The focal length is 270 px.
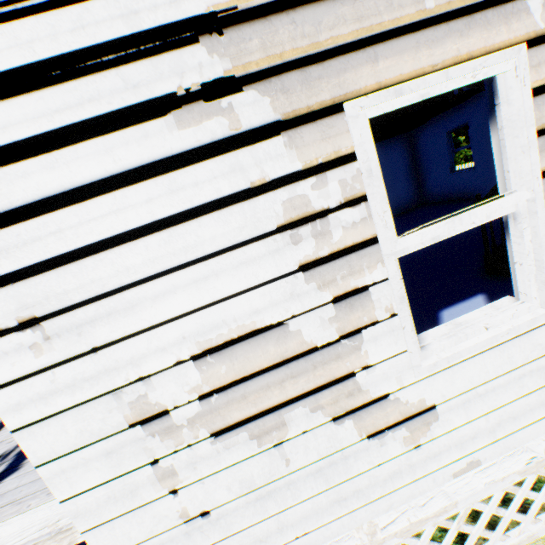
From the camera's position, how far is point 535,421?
1915 mm

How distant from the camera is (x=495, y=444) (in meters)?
1.89

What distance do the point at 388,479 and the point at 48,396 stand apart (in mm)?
2053

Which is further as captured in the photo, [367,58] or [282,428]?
[282,428]

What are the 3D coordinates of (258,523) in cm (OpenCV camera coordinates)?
(-9, 154, 168)

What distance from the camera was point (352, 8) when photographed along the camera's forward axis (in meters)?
1.26

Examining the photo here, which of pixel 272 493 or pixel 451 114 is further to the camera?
pixel 451 114

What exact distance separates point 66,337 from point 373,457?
1.89m

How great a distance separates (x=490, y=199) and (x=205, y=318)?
15.5 ft

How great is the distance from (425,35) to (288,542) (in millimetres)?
2981

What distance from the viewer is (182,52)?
1.18m

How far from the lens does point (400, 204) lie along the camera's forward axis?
478 inches

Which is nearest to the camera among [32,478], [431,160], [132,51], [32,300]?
[132,51]

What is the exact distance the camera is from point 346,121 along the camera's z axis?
1342 millimetres

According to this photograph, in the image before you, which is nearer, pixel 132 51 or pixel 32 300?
pixel 132 51

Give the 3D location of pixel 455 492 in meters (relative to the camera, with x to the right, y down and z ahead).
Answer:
(1.21, 1.46, 1.81)

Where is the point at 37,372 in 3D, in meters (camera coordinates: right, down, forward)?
(-1.13, 0.48, 1.31)

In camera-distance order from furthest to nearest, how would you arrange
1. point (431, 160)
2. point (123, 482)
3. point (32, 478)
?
point (431, 160), point (32, 478), point (123, 482)

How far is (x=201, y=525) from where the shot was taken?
161 cm

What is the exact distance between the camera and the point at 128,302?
4.34 ft

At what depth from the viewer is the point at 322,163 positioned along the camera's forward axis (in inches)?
53.5

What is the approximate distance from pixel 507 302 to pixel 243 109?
2220mm

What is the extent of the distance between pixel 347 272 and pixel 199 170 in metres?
0.91
